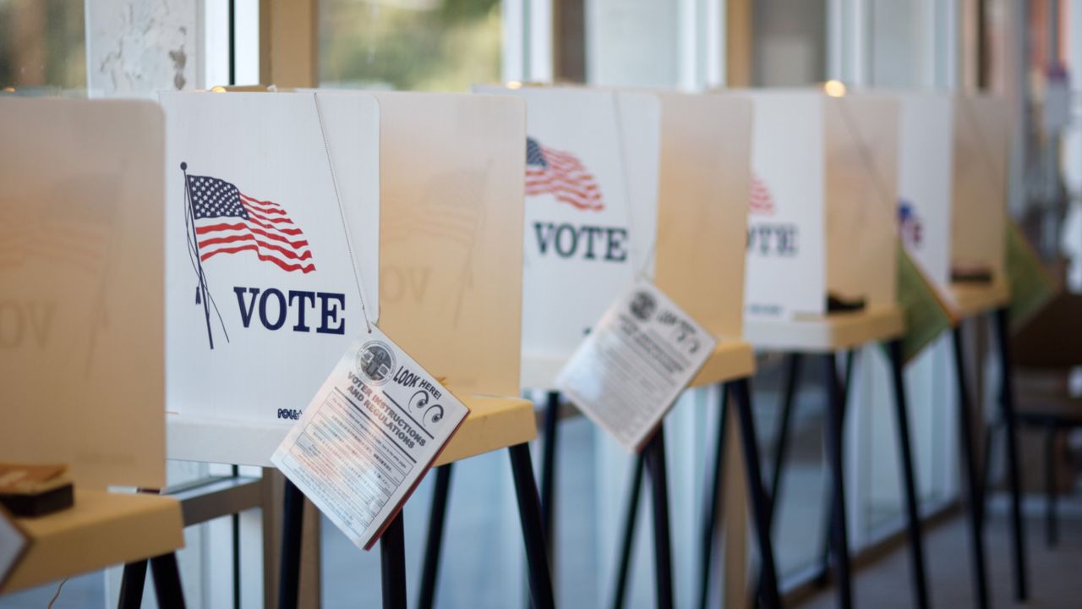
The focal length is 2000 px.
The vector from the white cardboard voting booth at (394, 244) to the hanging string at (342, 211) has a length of 0.2m.
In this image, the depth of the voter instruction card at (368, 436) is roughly 2.9m.
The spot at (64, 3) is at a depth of 3.4m.
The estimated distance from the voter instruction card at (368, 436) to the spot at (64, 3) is 1.1m.
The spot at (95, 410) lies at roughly 2.9m from the camera.
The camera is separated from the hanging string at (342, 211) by 3.0m.
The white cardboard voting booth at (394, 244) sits 3.2m from the camera.
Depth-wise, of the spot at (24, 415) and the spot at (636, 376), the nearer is the spot at (24, 415).
